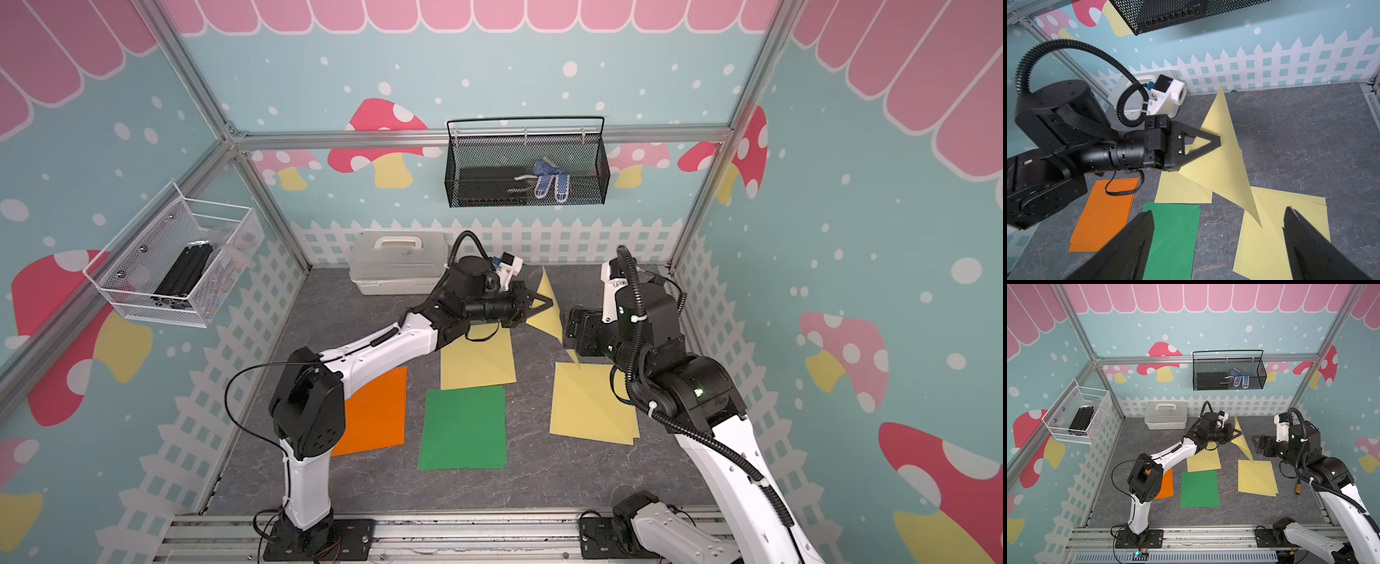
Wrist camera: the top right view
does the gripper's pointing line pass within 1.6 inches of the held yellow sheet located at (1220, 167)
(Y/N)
N
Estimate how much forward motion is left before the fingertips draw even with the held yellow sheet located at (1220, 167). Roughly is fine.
around 14 centimetres
